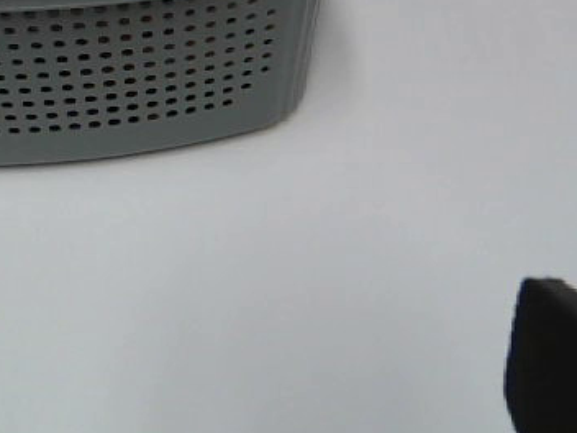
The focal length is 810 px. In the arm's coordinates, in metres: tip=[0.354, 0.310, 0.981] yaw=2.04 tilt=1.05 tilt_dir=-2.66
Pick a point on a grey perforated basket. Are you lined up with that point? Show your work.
Grey perforated basket: pixel (110, 66)
Going straight down, the gripper lands: below the image
Offset right in the image ~ -0.060 m
Offset up in the image ~ 0.220 m
Image right, in the arm's axes = (cos(yaw), sin(yaw)) = (cos(2.04), sin(2.04)) = (-0.452, 0.892)
Image up, in the arm's axes = (-sin(yaw), cos(yaw)) = (-0.892, -0.452)
Move = offset right * image right + offset up * image up = -0.060 * (-0.452, 0.892) + 0.220 * (-0.892, -0.452) = (-0.169, -0.153) m
New position = tip + move = (0.354, 0.310) + (-0.169, -0.153) = (0.185, 0.157) m
Distance to move = sqrt((-0.169)**2 + (-0.153)**2) = 0.228 m
Lined up (within 0.02 m)? 0.228 >= 0.02, so no
